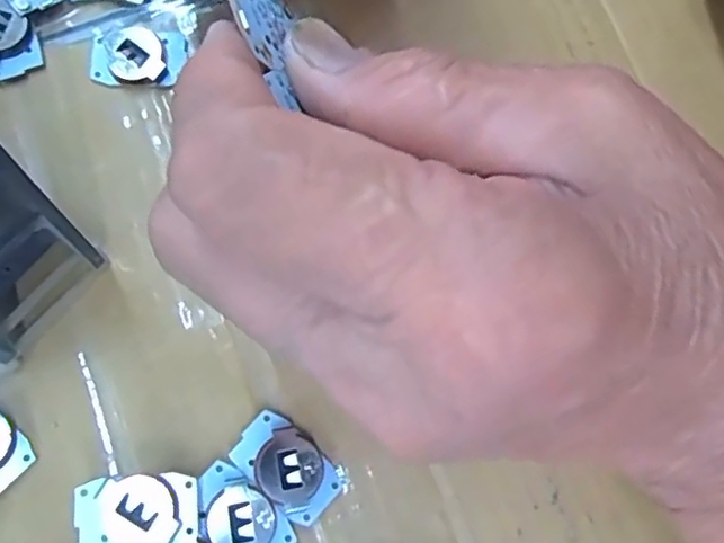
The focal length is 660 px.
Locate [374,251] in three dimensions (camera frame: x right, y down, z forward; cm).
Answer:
(0.2, -0.3, 8.8)

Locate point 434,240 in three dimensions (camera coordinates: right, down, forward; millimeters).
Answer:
(9, -4, 87)

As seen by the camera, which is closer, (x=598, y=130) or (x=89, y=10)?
(x=598, y=130)

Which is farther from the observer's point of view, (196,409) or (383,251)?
(196,409)

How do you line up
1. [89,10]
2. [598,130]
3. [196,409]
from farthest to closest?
[89,10] → [196,409] → [598,130]

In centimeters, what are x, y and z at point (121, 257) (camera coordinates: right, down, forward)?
(-7.1, -0.4, 19.1)

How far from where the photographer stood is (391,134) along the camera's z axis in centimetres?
12.1

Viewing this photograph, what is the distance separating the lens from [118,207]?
0.195m

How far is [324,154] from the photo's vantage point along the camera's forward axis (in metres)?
0.092

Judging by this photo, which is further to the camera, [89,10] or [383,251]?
[89,10]

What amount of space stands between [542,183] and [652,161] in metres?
0.017

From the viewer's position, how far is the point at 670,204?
102 mm

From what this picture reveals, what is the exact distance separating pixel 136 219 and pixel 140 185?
0.011m

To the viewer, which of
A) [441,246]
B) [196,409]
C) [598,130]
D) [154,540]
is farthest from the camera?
[196,409]

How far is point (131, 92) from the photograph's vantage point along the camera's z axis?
20.0 centimetres

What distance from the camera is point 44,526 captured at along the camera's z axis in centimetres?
17.5

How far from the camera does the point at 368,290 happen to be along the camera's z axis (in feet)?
0.297

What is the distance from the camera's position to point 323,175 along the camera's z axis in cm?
9.0

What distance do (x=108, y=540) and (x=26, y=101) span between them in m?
0.133

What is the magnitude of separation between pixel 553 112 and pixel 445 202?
1.40 inches

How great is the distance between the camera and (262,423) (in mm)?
179

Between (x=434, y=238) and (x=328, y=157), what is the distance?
0.019m

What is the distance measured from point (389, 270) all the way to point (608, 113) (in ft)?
0.164
